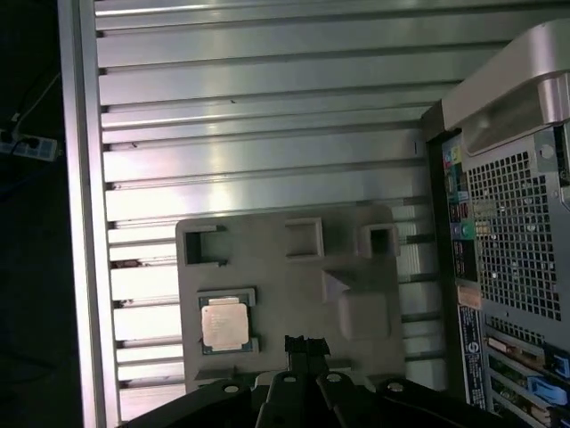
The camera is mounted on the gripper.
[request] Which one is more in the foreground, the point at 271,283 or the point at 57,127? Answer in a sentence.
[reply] Looking at the point at 271,283 and the point at 57,127, what sits nearer the lens is the point at 271,283.
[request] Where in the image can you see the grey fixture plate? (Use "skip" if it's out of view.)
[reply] 267,259
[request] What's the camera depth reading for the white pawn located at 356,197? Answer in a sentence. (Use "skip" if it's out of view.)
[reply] skip
